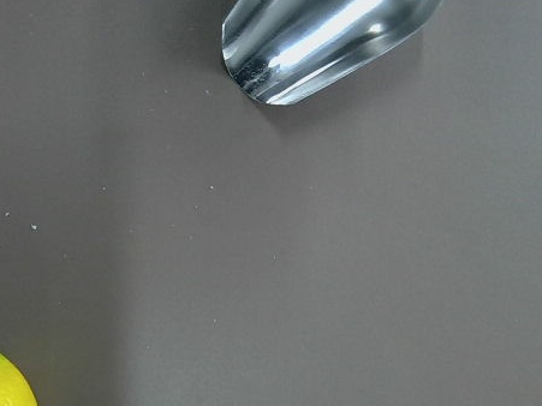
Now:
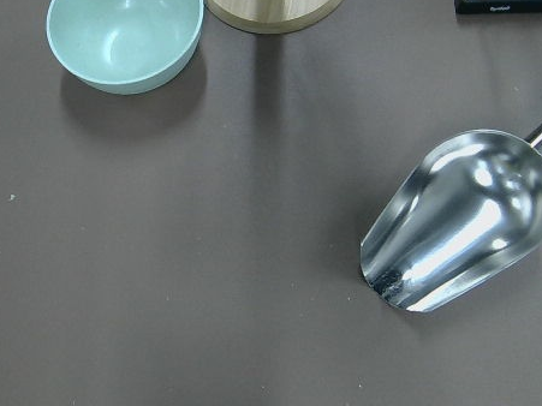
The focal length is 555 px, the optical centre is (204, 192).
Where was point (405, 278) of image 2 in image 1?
[270, 67]
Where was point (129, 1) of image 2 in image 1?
out of view
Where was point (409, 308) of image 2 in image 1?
[272, 100]
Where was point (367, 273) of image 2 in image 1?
[228, 61]
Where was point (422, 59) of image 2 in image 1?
out of view
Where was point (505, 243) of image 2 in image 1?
[384, 27]
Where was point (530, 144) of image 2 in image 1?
out of view
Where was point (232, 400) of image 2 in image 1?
[69, 203]
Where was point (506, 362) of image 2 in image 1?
[368, 162]
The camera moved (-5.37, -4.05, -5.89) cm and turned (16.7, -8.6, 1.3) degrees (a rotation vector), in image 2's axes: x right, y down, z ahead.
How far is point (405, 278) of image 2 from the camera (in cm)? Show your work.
In image 1: (270, 67)
Lens distortion: small
With the camera's turn undone = (270, 67) rotated by (-16.7, 8.6, -1.3) degrees = (354, 228)
Shift in x = 354 - 405 = -51 px
Pixels from centre = 354 - 204 = 150 px
Depth = (focal length * move right - pixels from centre * move ahead) / shift = (555 * (-5.37) - 150 * (-5.89)) / (-51) = (-2980.35 - (-883.5)) / (-51) = -2096.85 / (-51) = 41.1 cm
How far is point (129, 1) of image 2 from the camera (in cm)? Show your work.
In image 1: out of view, so can't triangulate
Estimated depth: about 51.3 cm
